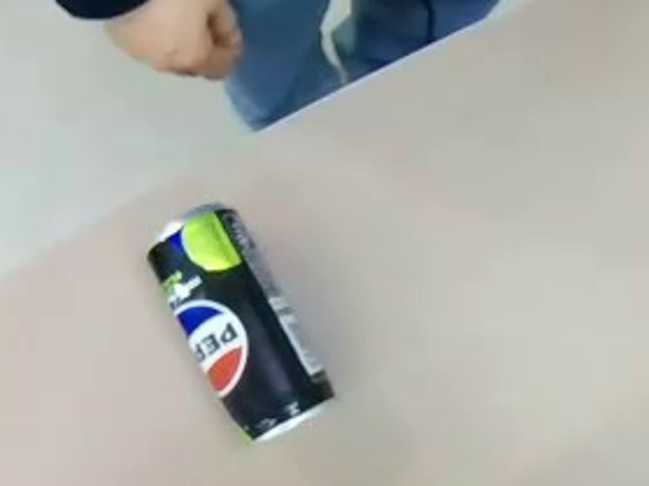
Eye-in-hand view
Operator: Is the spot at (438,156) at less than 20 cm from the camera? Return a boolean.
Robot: False
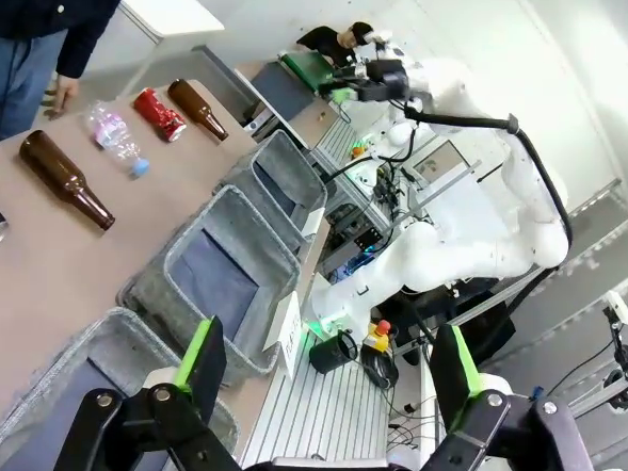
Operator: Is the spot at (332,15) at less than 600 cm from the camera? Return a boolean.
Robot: True
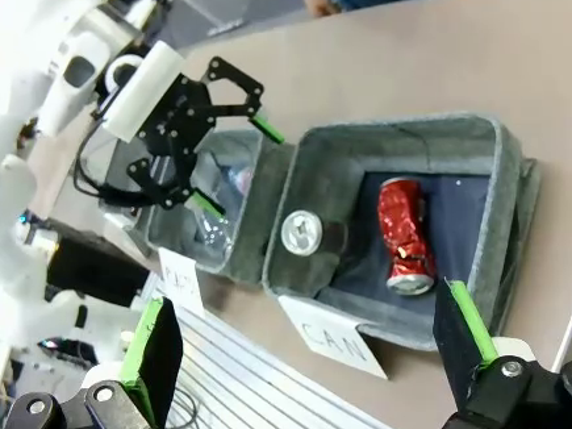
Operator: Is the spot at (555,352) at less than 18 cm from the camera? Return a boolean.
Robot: False
